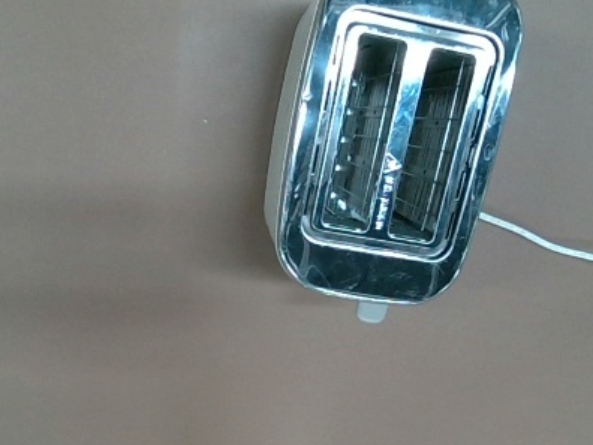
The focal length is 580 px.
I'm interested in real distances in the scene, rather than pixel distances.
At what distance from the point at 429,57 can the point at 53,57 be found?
36.1 centimetres

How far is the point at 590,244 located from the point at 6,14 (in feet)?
2.146

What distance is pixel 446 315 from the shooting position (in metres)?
0.659

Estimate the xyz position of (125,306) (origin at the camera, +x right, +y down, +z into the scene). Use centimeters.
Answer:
(-18.7, 9.1, 61.8)

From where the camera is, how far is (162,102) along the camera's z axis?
587 millimetres

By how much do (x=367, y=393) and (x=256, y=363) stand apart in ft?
0.446

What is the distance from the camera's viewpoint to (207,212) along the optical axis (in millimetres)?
611

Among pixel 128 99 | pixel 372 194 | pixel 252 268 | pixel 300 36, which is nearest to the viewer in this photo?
pixel 372 194

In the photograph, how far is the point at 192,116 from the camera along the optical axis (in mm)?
592

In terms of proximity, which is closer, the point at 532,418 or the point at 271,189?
the point at 271,189

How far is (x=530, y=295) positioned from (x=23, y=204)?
0.563m

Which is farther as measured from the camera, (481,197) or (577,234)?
(577,234)

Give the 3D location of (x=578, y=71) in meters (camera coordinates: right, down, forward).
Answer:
(0.291, -0.155, 0.628)

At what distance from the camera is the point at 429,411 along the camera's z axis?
0.679 m

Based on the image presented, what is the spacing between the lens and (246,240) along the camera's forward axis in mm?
620

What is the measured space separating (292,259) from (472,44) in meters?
0.200

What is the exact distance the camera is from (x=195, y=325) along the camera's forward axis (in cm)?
63.1

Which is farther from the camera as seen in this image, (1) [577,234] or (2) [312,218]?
(1) [577,234]

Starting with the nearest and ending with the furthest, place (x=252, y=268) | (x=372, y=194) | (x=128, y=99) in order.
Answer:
(x=372, y=194)
(x=128, y=99)
(x=252, y=268)

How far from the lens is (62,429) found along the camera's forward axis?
63.5 centimetres

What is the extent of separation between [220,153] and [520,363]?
422 millimetres

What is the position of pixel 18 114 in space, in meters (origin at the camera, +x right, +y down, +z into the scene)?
(-0.276, -0.107, 0.573)

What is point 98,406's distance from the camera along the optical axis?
635mm
